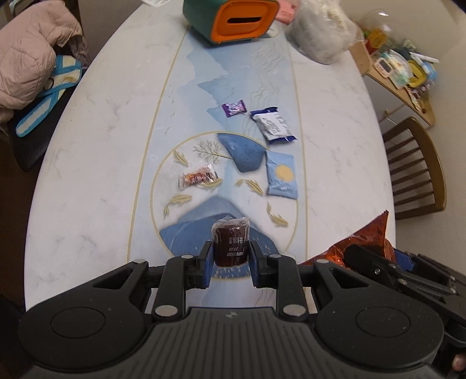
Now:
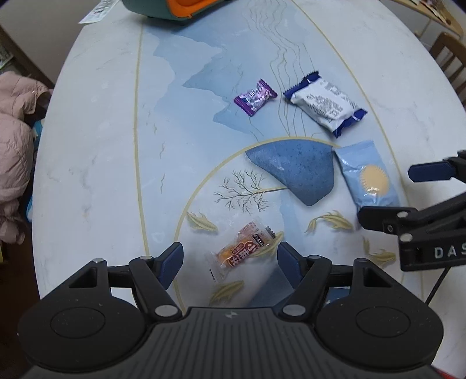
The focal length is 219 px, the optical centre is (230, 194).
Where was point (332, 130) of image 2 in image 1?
[269, 139]
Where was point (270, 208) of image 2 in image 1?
[220, 164]
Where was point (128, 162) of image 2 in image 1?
[150, 112]
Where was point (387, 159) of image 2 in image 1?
[299, 169]
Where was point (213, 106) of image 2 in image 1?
[209, 103]
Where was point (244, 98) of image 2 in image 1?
[228, 106]
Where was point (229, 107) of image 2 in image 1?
[218, 107]
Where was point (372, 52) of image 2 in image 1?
[324, 109]
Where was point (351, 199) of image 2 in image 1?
[266, 178]
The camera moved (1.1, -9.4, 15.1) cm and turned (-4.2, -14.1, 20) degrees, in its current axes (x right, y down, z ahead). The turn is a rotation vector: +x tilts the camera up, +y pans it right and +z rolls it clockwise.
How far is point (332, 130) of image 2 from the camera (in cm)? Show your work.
In image 1: (269, 139)
Lens distortion: too large to triangulate
Depth ≈ 20.1 cm
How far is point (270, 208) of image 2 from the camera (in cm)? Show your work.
In image 1: (220, 164)
Lens distortion: small
Corrected for the turn = (220, 164) rotated by (4.2, 14.1, -20) degrees = (261, 143)
Parallax in y = 143 - 208 = -65 px
Pixels from centre = 143 - 194 = -51 px
Depth = (focal length * move down - pixels from centre * move ahead) / parallax = (219 * (-9.4) - (-51) * 15.1) / (-65) = (-2058.6 - (-770.1)) / (-65) = -1288.5 / (-65) = 19.8 cm
